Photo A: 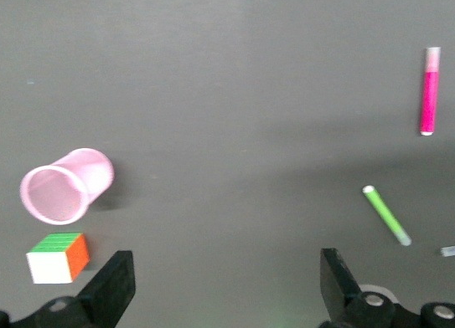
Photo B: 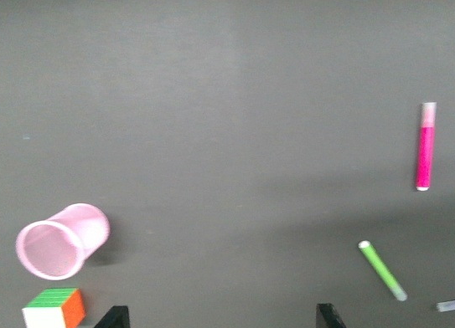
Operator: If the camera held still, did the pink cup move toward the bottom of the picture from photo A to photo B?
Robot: Yes.
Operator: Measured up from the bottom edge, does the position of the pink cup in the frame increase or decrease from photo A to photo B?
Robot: Decrease.
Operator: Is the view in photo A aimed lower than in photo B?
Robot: Yes.
